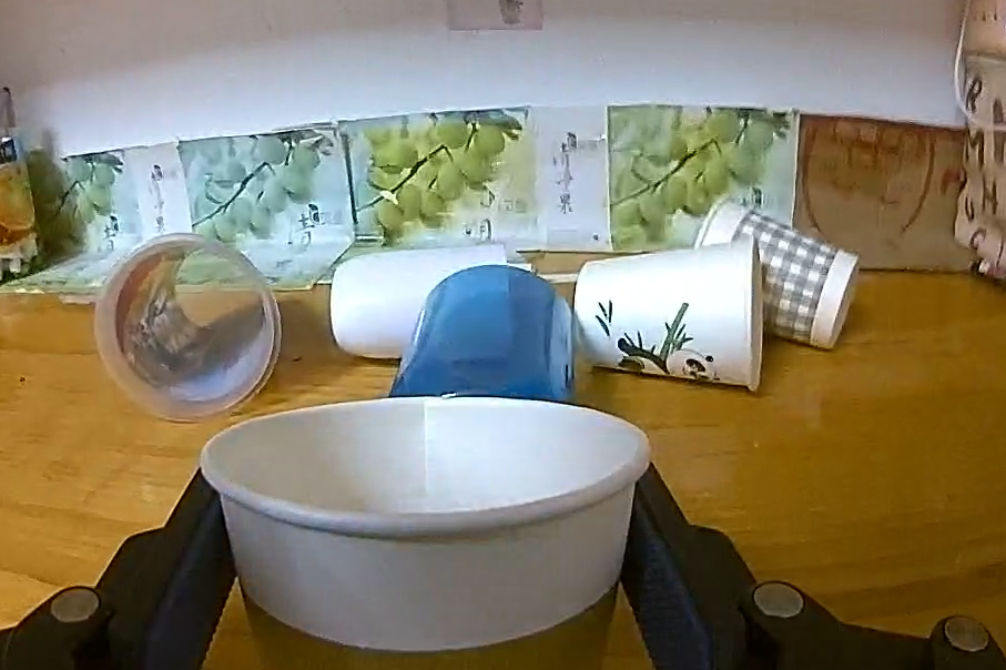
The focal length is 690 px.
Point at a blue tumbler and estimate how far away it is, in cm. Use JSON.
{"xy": [486, 337], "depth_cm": 25.2}
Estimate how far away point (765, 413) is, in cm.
27.5
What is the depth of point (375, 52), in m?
0.510
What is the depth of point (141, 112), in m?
0.562
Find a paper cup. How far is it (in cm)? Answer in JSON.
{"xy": [430, 626], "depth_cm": 7.4}
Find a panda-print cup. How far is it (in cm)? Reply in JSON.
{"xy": [680, 315], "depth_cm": 28.1}
